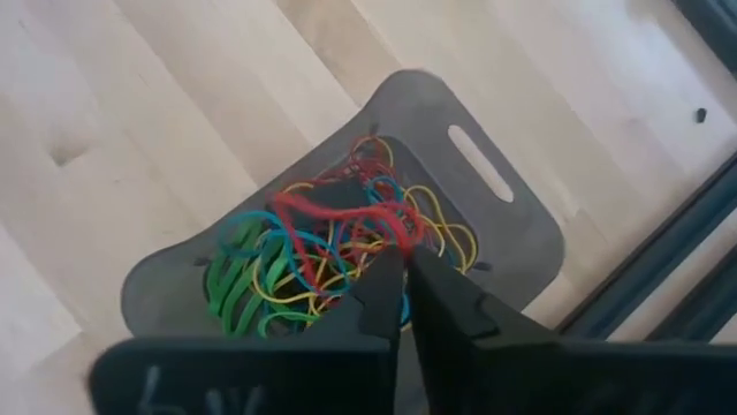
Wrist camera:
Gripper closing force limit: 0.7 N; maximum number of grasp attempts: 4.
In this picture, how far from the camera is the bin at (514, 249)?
About 27.8 centimeters.

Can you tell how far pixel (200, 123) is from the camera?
26.3 centimeters from the camera.

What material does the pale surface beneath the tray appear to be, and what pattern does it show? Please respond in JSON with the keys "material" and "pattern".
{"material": "wood", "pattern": "planks or strips"}

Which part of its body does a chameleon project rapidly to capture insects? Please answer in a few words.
Its long, sticky tongue.

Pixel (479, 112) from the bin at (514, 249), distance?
Roughly 10.8 centimeters.

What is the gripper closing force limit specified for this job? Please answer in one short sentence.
The gripper closing force limit is 0.7 N.

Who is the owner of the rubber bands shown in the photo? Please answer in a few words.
The photo cannot tell.

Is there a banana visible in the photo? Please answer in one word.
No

